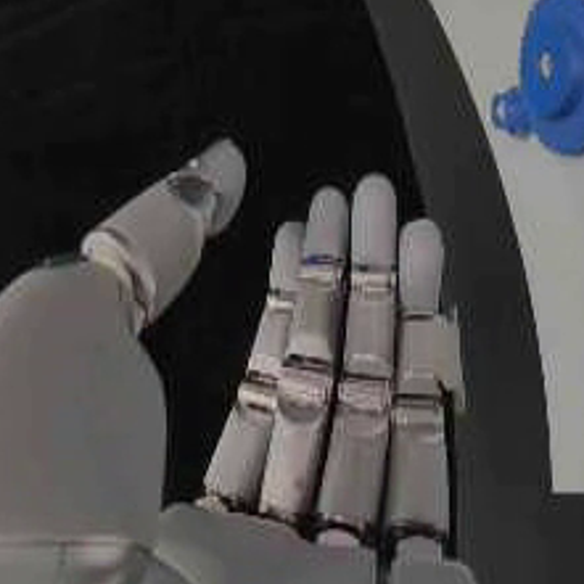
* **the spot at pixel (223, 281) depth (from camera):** 0.62 metres
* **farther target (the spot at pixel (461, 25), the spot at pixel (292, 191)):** The spot at pixel (292, 191)
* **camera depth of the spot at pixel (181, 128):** 0.69 metres
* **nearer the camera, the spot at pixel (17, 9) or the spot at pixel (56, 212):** The spot at pixel (56, 212)
